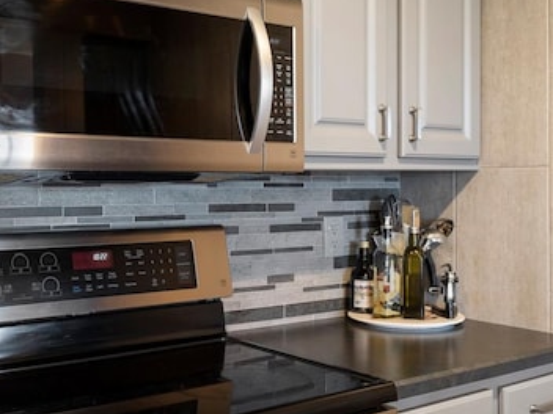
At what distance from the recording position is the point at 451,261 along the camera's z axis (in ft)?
7.57

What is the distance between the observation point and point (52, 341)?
159 centimetres

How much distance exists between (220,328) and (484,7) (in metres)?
1.21

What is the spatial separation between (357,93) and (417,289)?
61cm

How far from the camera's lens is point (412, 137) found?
2.00m

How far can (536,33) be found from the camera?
6.78 feet

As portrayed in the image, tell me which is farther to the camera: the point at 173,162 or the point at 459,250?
the point at 459,250

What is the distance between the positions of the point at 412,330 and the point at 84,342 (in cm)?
90

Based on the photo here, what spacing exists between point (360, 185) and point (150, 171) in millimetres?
1028

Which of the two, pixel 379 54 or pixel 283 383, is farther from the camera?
pixel 379 54

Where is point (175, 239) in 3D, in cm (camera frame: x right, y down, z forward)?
(-25, 8, 182)

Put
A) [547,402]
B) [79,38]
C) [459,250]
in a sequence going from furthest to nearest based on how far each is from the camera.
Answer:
[459,250], [547,402], [79,38]

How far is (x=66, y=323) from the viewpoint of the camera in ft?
5.29

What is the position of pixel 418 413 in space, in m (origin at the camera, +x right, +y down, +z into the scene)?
(0.30, 0.43, 1.57)

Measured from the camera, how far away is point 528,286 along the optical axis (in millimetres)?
2107

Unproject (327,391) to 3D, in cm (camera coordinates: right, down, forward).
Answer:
(9, 35, 140)

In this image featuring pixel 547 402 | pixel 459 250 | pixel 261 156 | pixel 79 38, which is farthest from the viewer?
pixel 459 250

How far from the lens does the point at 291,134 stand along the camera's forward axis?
64.9 inches

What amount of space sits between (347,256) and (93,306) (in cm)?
90

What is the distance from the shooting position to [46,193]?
5.48 ft

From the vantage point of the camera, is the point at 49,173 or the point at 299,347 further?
the point at 299,347

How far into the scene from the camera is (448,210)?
230cm

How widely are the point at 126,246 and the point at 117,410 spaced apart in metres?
0.54
